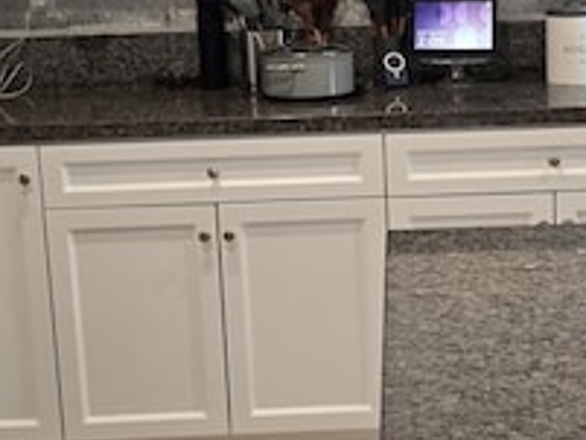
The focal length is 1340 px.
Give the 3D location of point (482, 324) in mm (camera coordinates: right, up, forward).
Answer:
(198, -110, 1387)

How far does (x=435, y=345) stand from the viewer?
4.38ft

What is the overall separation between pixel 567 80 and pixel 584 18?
0.52 feet

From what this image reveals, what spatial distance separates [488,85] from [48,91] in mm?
1149

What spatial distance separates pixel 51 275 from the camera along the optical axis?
123 inches

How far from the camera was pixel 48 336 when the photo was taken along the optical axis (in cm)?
317

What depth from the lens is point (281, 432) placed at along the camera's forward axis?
3222 millimetres

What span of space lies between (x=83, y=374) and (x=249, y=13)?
0.97 meters

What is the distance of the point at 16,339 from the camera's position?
3.19 m

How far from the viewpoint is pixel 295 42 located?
339 cm

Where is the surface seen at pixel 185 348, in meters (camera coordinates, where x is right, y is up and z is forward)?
(-0.25, -0.30, 3.16)

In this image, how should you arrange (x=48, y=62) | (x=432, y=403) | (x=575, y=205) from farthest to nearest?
(x=48, y=62) → (x=575, y=205) → (x=432, y=403)

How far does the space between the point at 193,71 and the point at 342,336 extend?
905 millimetres

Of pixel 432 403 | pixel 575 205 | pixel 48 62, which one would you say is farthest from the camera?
pixel 48 62

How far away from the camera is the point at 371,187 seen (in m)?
3.02

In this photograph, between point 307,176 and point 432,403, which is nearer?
point 432,403

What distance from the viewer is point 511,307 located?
144 cm

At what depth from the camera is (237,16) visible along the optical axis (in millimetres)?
3451

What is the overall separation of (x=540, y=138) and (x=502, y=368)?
70.3 inches

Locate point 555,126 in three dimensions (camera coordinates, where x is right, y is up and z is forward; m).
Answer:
(0.59, 0.21, 2.96)

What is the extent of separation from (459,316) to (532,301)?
3.6 inches

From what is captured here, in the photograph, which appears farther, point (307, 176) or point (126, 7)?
point (126, 7)
